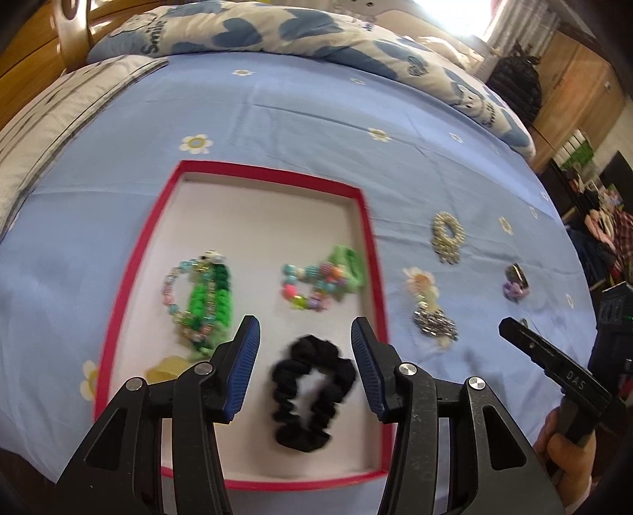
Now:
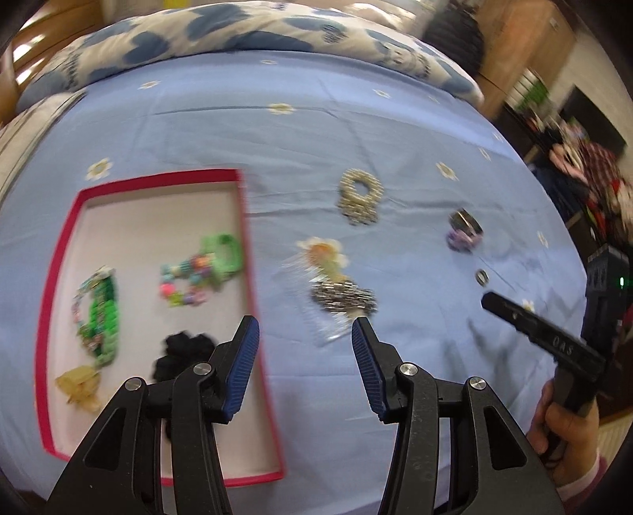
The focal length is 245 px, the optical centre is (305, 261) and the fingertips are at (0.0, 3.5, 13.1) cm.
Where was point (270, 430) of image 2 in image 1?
[378, 433]
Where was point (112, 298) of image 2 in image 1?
[226, 288]
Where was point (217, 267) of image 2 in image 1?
[351, 280]
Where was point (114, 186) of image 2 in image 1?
[223, 167]
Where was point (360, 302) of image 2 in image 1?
[448, 330]
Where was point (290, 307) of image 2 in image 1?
[398, 326]
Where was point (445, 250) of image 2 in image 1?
[502, 298]
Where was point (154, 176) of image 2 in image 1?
[272, 170]
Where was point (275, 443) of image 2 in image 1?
[381, 445]
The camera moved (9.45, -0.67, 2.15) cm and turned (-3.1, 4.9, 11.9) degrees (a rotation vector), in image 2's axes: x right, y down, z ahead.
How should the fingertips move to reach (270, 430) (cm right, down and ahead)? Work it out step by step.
In image 1: (378, 433)
Lens distortion: too large to triangulate
Estimated depth ≈ 14.9 cm
Right of the camera ≈ -2.6 cm
Down from the camera ≈ 12.5 cm
Offset = (right, down, depth) − fingertips = (-2.6, 12.5, 14.9) − (0.0, 3.5, 13.1) = (-2.6, 9.0, 1.8) cm
Between the fingers? no
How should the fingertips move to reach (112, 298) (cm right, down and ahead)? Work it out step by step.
In image 1: (226, 288)
Lens distortion: too large to triangulate
Estimated depth ≈ 16.3 cm
Right of the camera ≈ -16.8 cm
Down from the camera ≈ 3.2 cm
Offset = (right, down, depth) − fingertips = (-16.8, 3.2, 16.3) − (0.0, 3.5, 13.1) = (-16.8, -0.3, 3.2) cm
Between the fingers? no
